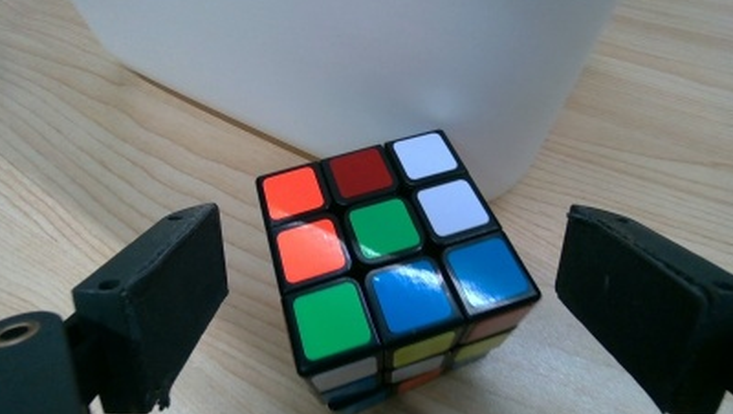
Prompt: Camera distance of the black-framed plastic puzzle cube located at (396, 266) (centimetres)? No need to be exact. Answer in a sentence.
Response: From the lens, the black-framed plastic puzzle cube located at (396, 266) is about 9 centimetres away.

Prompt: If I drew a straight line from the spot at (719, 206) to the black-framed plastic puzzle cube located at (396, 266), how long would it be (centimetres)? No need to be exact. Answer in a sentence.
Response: The direct distance between the spot at (719, 206) and the black-framed plastic puzzle cube located at (396, 266) works out to 16 centimetres.

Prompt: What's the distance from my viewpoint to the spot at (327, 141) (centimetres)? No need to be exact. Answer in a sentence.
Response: From the lens, the spot at (327, 141) is about 16 centimetres away.

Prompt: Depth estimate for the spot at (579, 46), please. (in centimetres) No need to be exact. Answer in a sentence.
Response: The camera is separated from the spot at (579, 46) by 10 centimetres.

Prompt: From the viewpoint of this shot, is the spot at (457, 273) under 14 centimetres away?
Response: Yes.

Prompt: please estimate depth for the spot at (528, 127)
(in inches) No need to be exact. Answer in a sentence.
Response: The estimated depth of the spot at (528, 127) from the camera is 5 inches.

